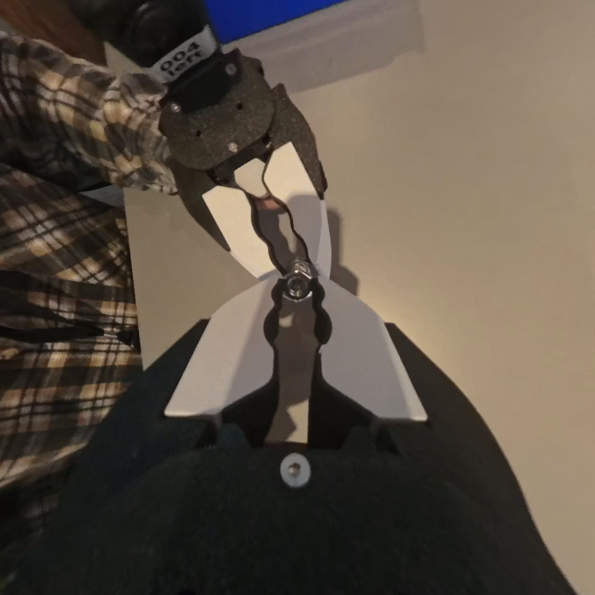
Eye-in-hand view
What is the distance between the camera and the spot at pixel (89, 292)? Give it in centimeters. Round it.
About 30 cm.

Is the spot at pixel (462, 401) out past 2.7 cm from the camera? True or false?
True.

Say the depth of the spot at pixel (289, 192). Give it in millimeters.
About 161 mm.

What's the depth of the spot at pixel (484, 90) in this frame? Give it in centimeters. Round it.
About 25 cm.

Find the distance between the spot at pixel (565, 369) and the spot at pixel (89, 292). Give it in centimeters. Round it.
About 52 cm.

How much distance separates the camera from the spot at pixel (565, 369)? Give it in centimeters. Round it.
About 23 cm.

